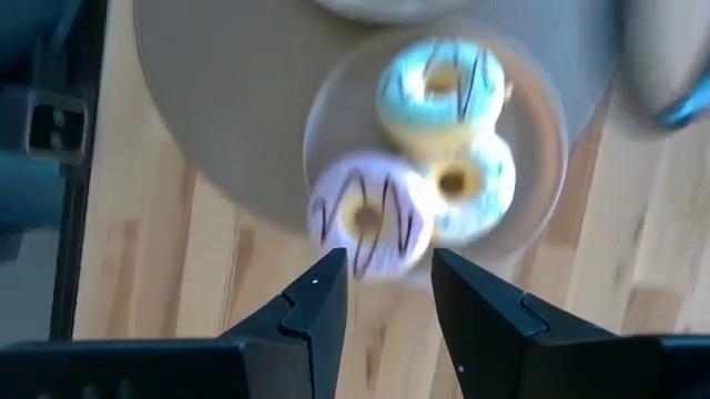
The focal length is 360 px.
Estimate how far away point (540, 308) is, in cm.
6.8
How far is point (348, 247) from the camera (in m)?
0.237
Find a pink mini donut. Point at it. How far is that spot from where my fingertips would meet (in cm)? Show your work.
Where the fingertips would meet: at (394, 263), depth ≈ 10.9 cm
Pink mini donut: at (373, 198), depth ≈ 23.3 cm
Forward = object depth - fingertip depth = 23.3 - 10.9 = 12.4 cm
Right of the fingertips ≈ -0.1 cm
Down from the fingertips ≈ -2.1 cm
Distance = sqrt(forward^2 + right^2 + down^2) = sqrt(12.4^2 + (-0.1)^2 + (-2.1)^2) = 12.6 cm
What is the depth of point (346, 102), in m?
0.279
